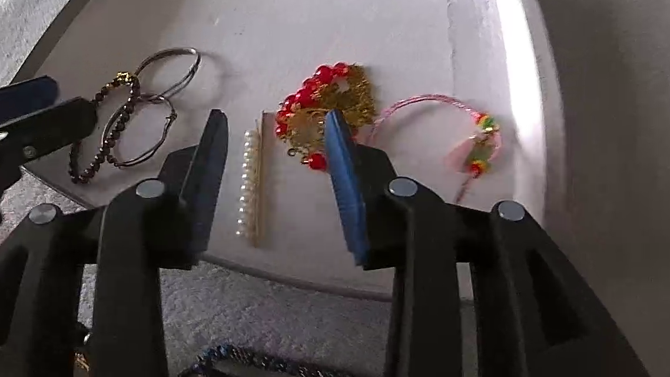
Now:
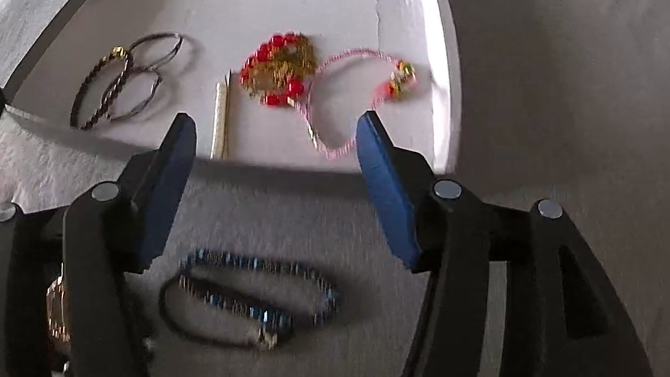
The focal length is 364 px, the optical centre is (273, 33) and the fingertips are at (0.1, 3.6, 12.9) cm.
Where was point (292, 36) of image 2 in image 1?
[343, 67]
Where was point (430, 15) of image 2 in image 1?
[514, 45]
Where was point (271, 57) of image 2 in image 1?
[317, 98]
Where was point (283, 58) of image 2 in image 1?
[332, 99]
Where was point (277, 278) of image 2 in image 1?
out of view
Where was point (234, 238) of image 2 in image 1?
[264, 335]
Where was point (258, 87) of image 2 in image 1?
[300, 141]
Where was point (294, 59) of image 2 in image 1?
[346, 103]
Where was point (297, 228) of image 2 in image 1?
[340, 331]
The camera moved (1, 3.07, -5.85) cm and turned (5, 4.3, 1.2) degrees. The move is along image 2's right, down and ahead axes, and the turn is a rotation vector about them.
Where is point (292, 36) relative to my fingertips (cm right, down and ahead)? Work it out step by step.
Same point in image 1: (343, 67)
Lens distortion: small
With the camera's turn undone = (343, 67) rotated by (-5, -4.3, -1.2) degrees = (317, 98)
Disparity in y = 98 - 36 = 62 px
Pixels from centre = 98 - 33 = 65 px
Depth = (focal length * move down - pixels from centre * move ahead) / disparity = (364 * 3.07 - 65 * (-5.85)) / 62 = (1117.48 - (-380.25)) / 62 = 1497.73 / 62 = 24.2 cm
Right of the camera = (x - centre x) * depth / focal length = (292 - 273) * 24.2 / 364 = 1.3 cm
Down from the camera = (y - centre y) * depth / focal length = (36 - 33) * 24.2 / 364 = 0.2 cm
From the fingertips = (right, down, depth) - fingertips = (1.3, 0.2, 24.2) - (0.1, 3.6, 12.9) = (1.2, -3.4, 11.3) cm
Is that point where the fingertips would close? no
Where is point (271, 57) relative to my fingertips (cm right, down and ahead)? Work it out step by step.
Same point in image 1: (317, 98)
Lens distortion: small
With the camera's turn undone = (317, 98) rotated by (-5, -4.3, -1.2) degrees = (292, 130)
Disparity in y = 130 - 57 = 73 px
Pixels from centre = 130 - 33 = 97 px
Depth = (focal length * move down - pixels from centre * move ahead) / disparity = (364 * 3.07 - 97 * (-5.85)) / 73 = (1117.48 - (-567.45)) / 73 = 1684.93 / 73 = 23.1 cm
Right of the camera = (x - centre x) * depth / focal length = (271 - 273) * 23.1 / 364 = -0.1 cm
Down from the camera = (y - centre y) * depth / focal length = (57 - 33) * 23.1 / 364 = 1.5 cm
From the fingertips = (right, down, depth) - fingertips = (-0.1, 1.5, 23.1) - (0.1, 3.6, 12.9) = (-0.2, -2.1, 10.2) cm
Is that point where the fingertips would close? no
